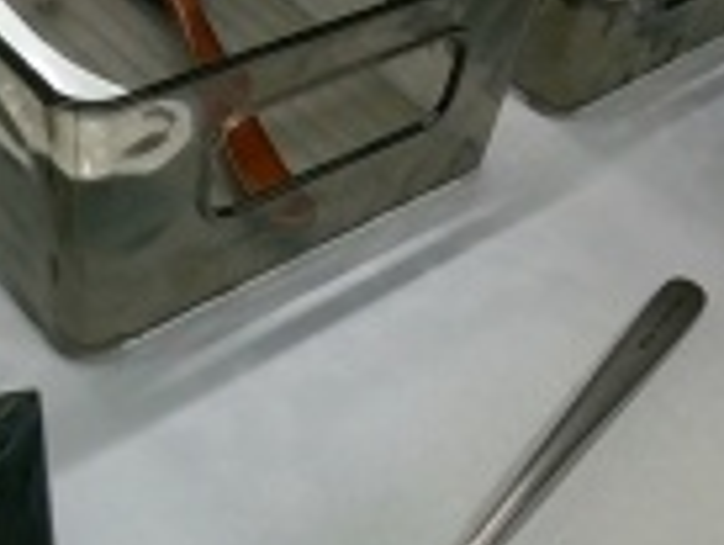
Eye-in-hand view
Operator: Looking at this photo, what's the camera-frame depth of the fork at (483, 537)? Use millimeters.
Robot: 262 millimeters from the camera.
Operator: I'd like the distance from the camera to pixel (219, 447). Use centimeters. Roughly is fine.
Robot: 27 centimeters or so.
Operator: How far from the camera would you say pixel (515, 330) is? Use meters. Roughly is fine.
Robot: It's about 0.31 meters away.
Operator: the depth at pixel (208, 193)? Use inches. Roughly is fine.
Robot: 10 inches from the camera.
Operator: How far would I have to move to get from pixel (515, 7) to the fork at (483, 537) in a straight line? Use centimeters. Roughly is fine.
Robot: ~14 centimeters
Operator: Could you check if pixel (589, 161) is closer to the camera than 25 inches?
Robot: Yep
